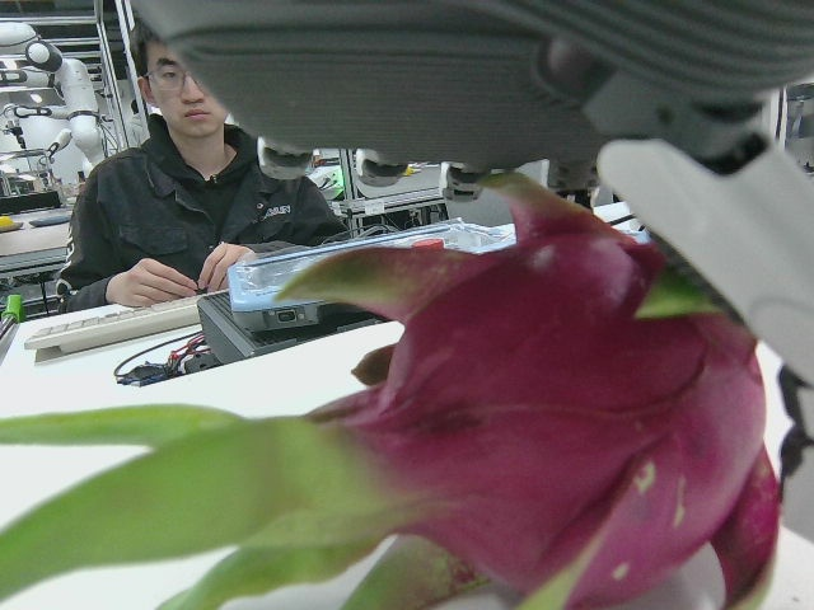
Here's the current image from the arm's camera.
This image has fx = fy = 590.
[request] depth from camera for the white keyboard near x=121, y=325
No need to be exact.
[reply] 75 centimetres
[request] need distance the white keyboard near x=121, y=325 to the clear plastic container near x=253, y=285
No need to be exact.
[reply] 31 centimetres
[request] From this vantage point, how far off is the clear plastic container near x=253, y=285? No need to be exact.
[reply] 54 centimetres
